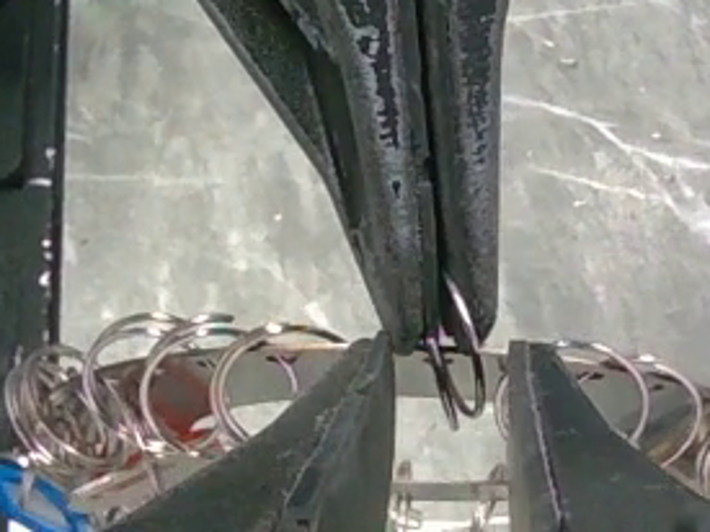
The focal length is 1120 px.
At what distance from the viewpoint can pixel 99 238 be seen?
44.2cm

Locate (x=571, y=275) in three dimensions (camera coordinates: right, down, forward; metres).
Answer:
(0.088, 0.004, 0.448)

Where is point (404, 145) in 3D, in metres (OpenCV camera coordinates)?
(0.006, -0.015, 0.136)

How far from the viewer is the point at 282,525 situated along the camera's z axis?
8.6 cm

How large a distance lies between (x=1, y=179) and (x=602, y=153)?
0.24 metres

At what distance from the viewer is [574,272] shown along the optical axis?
44.8 centimetres

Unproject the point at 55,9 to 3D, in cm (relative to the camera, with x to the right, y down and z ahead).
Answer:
(-12.1, -10.5, 47.3)

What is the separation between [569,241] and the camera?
1.487ft

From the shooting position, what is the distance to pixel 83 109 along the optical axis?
46.0cm

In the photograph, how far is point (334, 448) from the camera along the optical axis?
0.344 ft

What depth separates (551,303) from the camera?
443 millimetres

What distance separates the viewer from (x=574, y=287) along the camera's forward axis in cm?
44.6

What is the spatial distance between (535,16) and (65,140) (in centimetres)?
20.5

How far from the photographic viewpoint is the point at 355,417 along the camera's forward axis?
11.5 cm
